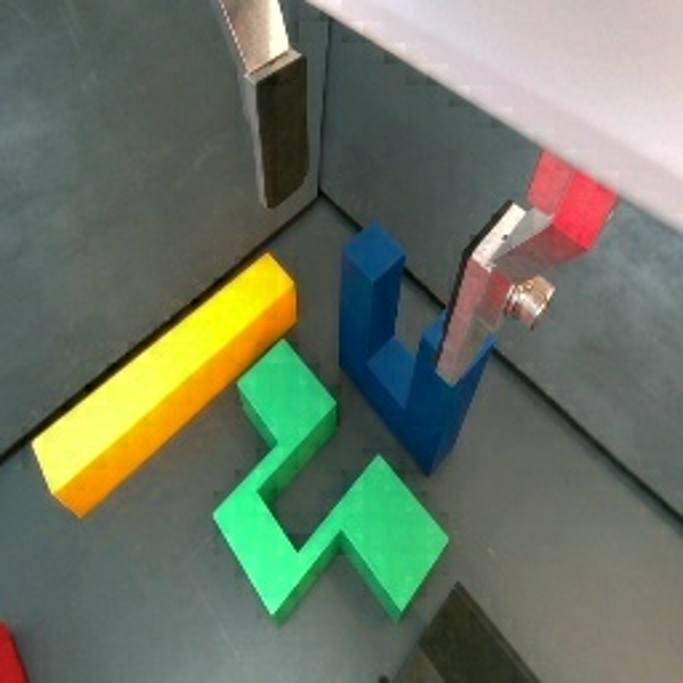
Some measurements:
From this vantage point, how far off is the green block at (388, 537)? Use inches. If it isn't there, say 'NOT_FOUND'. 10.1 inches
